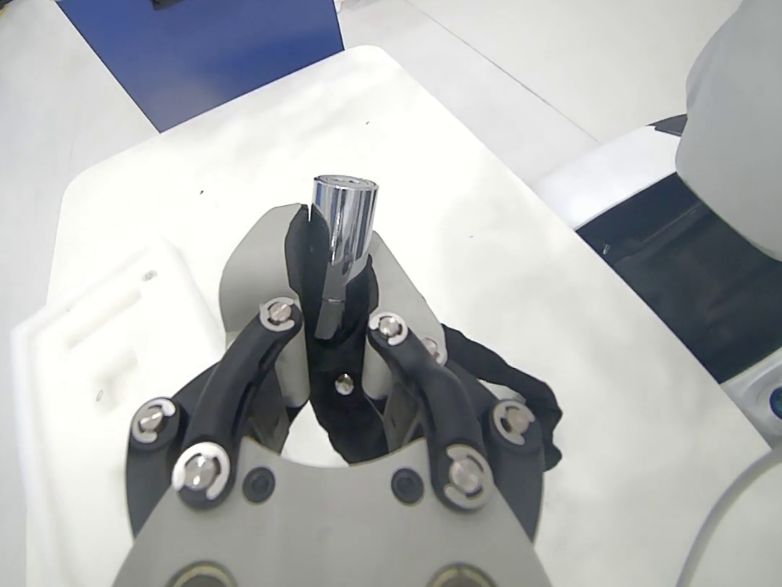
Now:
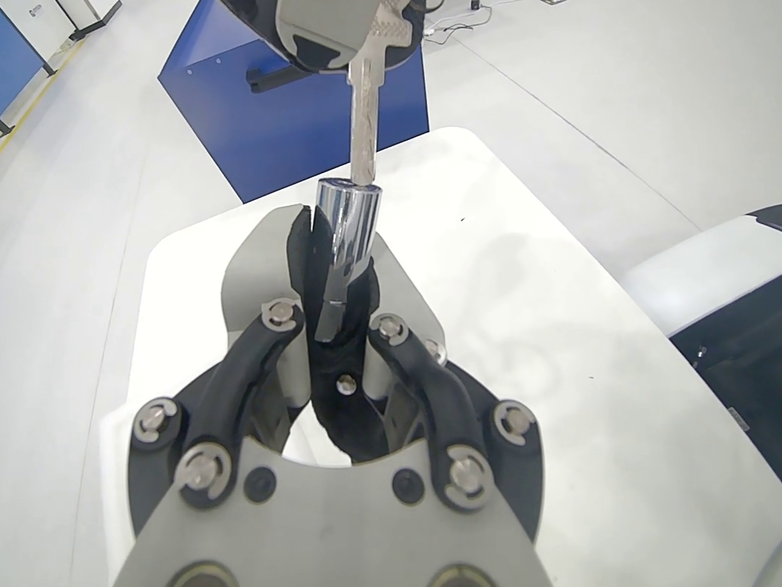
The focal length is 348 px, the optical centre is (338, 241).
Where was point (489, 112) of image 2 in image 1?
[425, 61]
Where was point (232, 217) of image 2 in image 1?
[148, 149]
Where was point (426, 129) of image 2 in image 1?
[341, 48]
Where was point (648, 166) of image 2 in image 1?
[570, 103]
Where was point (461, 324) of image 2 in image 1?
hidden
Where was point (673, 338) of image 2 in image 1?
[578, 232]
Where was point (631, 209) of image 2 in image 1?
[555, 142]
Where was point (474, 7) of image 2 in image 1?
out of view
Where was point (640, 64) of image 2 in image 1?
[566, 10]
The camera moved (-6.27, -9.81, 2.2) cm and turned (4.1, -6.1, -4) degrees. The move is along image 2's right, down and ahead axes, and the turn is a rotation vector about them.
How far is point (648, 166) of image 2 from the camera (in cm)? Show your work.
In image 1: (570, 103)
Lens distortion: too large to triangulate
Depth by eye ≈ 117.9 cm
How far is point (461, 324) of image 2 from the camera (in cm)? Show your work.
In image 1: hidden, so can't triangulate
Depth by eye ≈ 38.7 cm
